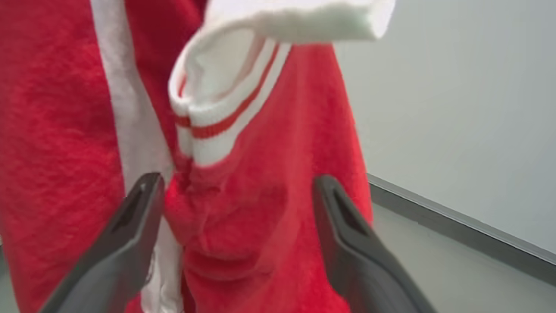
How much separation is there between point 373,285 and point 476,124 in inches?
22.89

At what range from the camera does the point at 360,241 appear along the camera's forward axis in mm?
85

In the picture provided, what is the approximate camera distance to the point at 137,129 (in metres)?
0.11

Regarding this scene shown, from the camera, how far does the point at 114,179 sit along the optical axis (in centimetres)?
10.8

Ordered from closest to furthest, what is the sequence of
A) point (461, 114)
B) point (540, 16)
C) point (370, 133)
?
point (540, 16) → point (461, 114) → point (370, 133)

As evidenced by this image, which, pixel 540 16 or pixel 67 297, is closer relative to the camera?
pixel 67 297

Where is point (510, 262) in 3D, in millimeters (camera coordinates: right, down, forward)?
(397, 182, 690)

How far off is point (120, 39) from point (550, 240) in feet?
2.32

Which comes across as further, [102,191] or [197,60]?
[102,191]

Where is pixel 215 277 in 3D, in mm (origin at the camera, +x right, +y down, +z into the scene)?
(-21, 41, 123)

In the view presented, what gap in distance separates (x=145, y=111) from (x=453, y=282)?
67.7 centimetres

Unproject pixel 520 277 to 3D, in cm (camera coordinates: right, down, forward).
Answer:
(40.9, 20.6, 68.3)

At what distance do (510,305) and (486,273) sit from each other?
5.9 cm

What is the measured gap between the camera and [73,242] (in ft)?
0.35

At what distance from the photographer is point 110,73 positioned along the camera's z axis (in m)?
0.10

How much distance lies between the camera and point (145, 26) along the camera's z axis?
0.10 meters

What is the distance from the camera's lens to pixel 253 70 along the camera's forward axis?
3.54 inches

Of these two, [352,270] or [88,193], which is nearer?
[352,270]

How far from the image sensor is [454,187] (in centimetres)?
65.2

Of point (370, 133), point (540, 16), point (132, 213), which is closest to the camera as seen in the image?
point (132, 213)

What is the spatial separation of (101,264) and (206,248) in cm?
4.6

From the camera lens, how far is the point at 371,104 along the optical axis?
65.2cm

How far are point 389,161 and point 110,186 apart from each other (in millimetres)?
631
